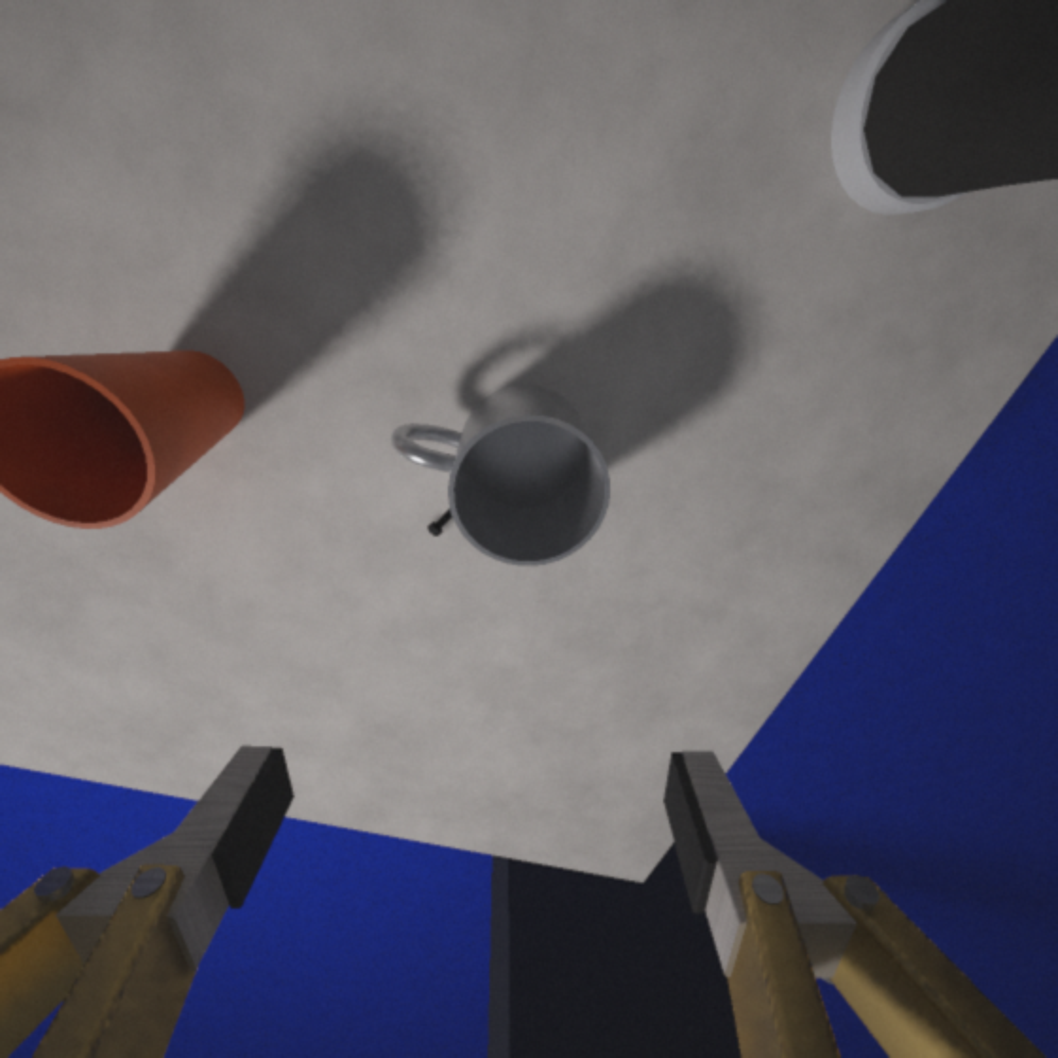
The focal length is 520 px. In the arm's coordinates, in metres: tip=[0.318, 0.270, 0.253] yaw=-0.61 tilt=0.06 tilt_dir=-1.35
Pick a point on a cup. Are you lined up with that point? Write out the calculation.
Cup: at (93, 444)
Going straight down, the gripper lands at: (495, 446)
Gap right in the image ~ -0.206 m
Gap up in the image ~ 0.017 m
Image right, in the arm's axes = (cos(yaw), sin(yaw)) = (cos(-0.61), sin(-0.61)) = (0.820, -0.573)
Image up, in the arm's axes = (-sin(yaw), cos(yaw)) = (0.573, 0.820)
Move = gap right * image right + gap up * image up = -0.206 * (0.820, -0.573) + 0.017 * (0.573, 0.820) = (-0.159, 0.132) m
New position = tip + move = (0.318, 0.270) + (-0.159, 0.132) = (0.159, 0.402) m
Length of the move = sqrt((-0.159)**2 + 0.132**2) = 0.207 m
Lined up (within 0.02 m)? 0.207 >= 0.02, so no
